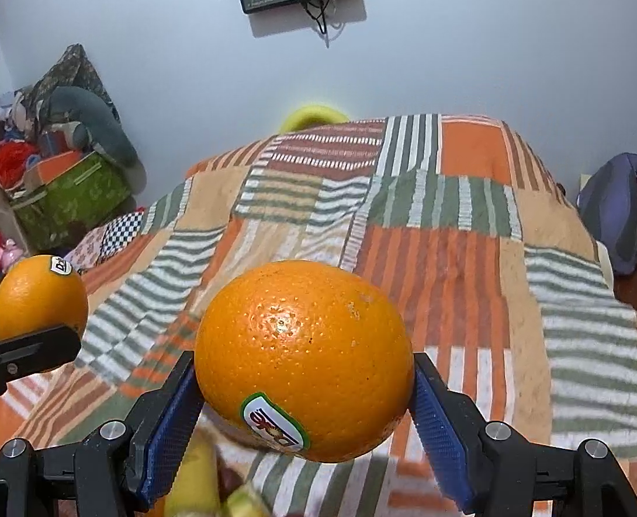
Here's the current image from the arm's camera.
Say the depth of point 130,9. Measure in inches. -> It's about 42.8 in away.
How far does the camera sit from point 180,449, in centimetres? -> Roughly 8.0 cm.
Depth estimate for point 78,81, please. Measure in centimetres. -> Looks like 123.0 cm.
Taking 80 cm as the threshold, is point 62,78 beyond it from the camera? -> yes
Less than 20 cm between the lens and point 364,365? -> yes
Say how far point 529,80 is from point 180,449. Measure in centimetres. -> The distance is about 141.6 cm.
